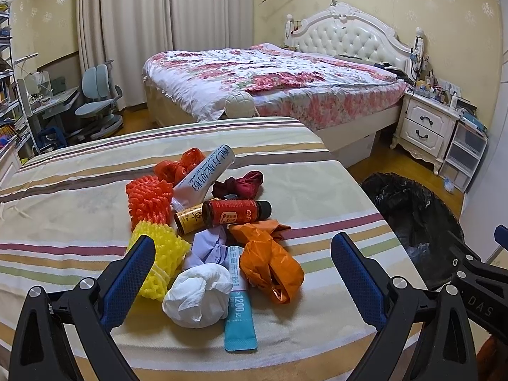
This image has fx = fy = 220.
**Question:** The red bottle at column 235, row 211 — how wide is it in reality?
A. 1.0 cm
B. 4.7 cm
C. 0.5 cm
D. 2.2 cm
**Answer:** D

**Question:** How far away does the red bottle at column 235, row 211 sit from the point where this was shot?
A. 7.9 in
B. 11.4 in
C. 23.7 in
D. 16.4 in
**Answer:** A

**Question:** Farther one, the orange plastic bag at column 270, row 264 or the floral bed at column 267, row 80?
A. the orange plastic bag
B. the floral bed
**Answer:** B

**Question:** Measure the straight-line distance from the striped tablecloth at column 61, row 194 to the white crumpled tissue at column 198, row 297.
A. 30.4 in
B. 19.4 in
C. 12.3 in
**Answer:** C

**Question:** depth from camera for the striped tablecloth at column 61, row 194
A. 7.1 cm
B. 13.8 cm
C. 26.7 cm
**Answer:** C

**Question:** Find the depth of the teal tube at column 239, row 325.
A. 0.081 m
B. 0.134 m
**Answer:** B

